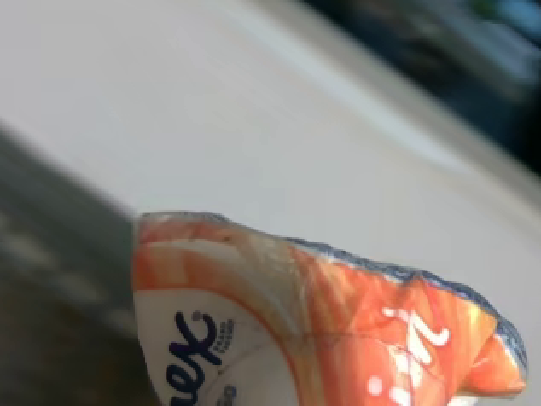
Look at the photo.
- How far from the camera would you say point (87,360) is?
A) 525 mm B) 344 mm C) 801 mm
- B
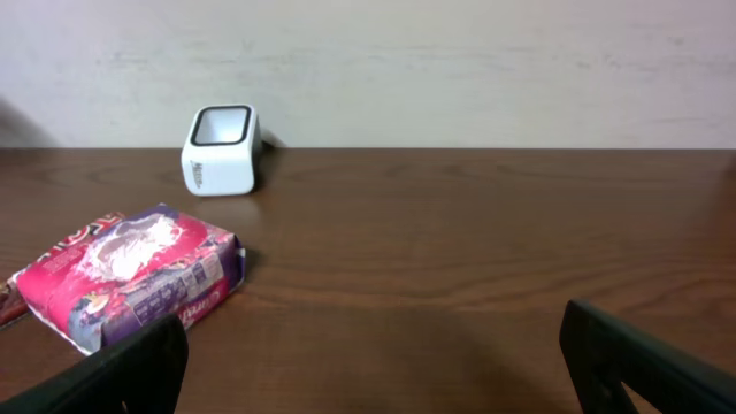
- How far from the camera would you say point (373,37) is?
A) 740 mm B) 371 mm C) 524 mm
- C
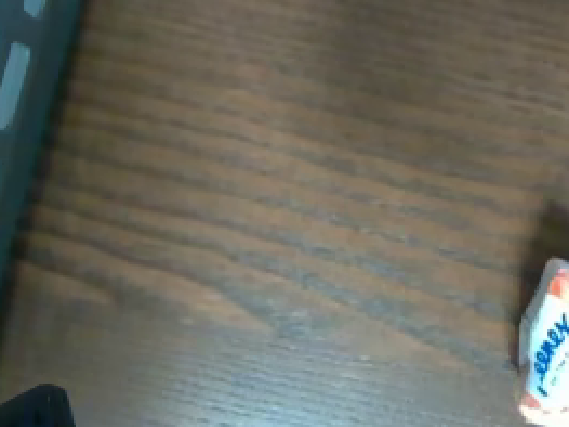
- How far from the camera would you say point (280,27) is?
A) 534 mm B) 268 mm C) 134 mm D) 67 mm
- B
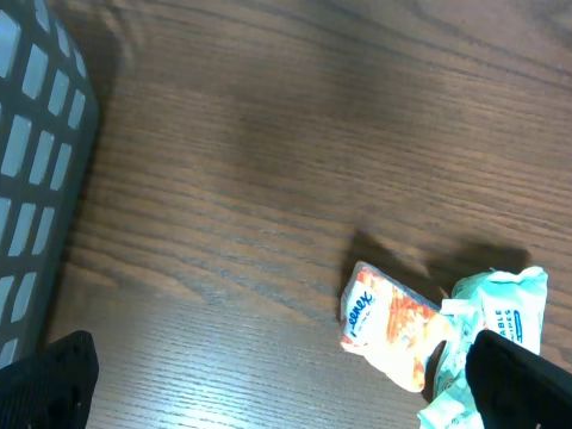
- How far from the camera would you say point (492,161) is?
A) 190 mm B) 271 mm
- B
